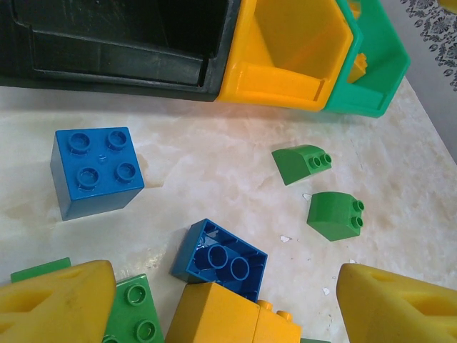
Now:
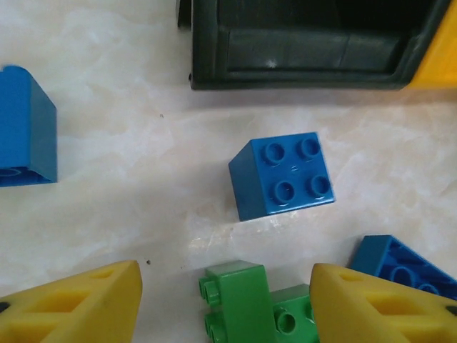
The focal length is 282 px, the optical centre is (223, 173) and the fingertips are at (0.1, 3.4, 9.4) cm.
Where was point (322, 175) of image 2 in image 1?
[129, 162]
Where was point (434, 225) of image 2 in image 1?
[253, 213]
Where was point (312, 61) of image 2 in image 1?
[126, 69]
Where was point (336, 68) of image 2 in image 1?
[151, 77]
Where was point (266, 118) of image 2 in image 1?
[96, 122]
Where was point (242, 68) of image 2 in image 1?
[52, 67]
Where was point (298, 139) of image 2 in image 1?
[107, 132]
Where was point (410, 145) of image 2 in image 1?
[232, 149]
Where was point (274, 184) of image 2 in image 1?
[77, 170]
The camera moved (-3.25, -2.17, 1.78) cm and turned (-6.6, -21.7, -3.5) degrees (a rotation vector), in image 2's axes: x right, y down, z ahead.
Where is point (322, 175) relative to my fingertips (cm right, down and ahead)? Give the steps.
Same point in image 1: (129, 162)
Lens distortion: small
Corrected for the turn = (129, 162) rotated by (6.6, 21.7, 3.5) degrees = (240, 128)
Parallax in x = 240 − 322 = -82 px
Pixels from centre = 240 − 223 = 17 px
Depth = (focal length × move right − pixels from centre × move ahead) ÷ parallax = (282 × (-3.25) − 17 × 1.78) ÷ (-82) = (-916.5 − 30.26) ÷ (-82) = -946.76 ÷ (-82) = 11.5 cm
Right of the camera = (x − centre x) × depth ÷ focal length = (322 − 223) × 11.5 ÷ 282 = 4.0 cm
Down from the camera = (y − centre y) × depth ÷ focal length = (175 − 173) × 11.5 ÷ 282 = 0.1 cm
Offset = (right, down, depth) − fingertips = (4.0, 0.1, 11.5) − (0.1, 3.4, 9.4) = (3.9, -3.3, 2.1) cm
Is that point where the fingertips would close? no
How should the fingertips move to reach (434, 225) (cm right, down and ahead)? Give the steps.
Same point in image 1: (253, 213)
Lens distortion: small
Corrected for the turn = (253, 213) rotated by (6.6, 21.7, 3.5) degrees = (369, 188)
Parallax in x = 369 − 434 = -65 px
Pixels from centre = 369 − 223 = 146 px
Depth = (focal length × move right − pixels from centre × move ahead) ÷ parallax = (282 × (-3.25) − 146 × 1.78) ÷ (-65) = (-916.5 − 259.88) ÷ (-65) = -1176.38 ÷ (-65) = 18.1 cm
Right of the camera ≈ 13.7 cm
Down from the camera ≈ 3.4 cm
Offset = (right, down, depth) − fingertips = (13.7, 3.4, 18.1) − (0.1, 3.4, 9.4) = (13.6, 0.0, 8.7) cm
Is that point where the fingertips would close? no
